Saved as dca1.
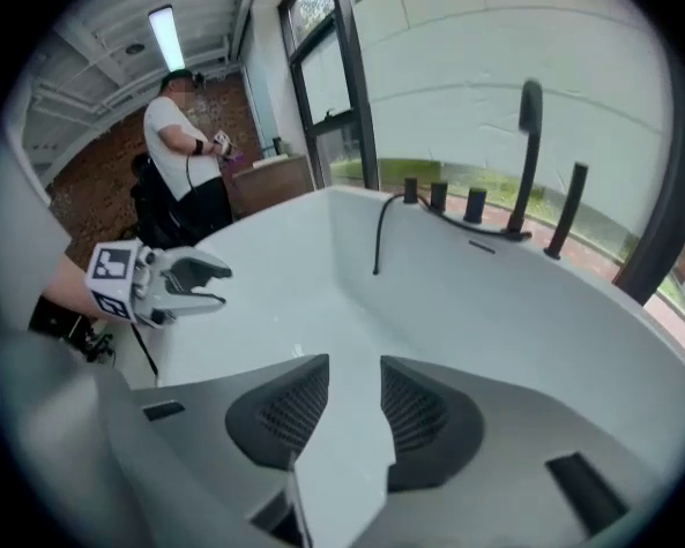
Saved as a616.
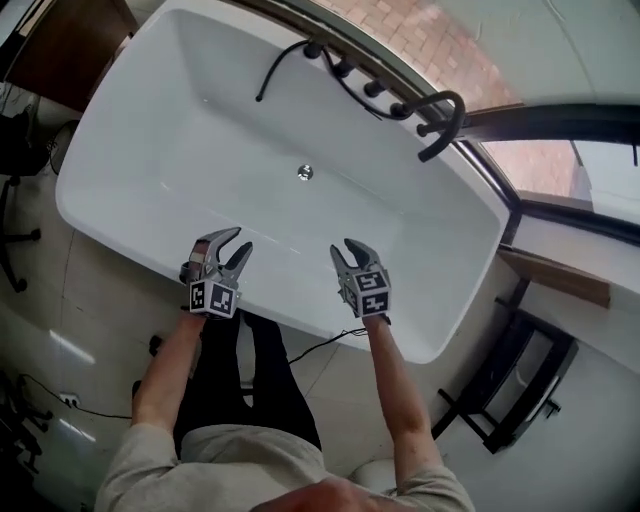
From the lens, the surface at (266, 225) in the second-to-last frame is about 68.2 cm away.
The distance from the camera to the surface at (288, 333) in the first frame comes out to 72.3 cm.
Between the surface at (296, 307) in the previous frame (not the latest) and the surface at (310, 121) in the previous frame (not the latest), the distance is 180.8 cm.
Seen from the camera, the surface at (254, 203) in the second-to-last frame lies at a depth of 90.4 cm.
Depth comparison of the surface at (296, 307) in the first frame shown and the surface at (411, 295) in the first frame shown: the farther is the surface at (296, 307) in the first frame shown.
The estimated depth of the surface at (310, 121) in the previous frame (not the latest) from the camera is 142.3 cm.
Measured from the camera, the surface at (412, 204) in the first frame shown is 44.5 cm away.
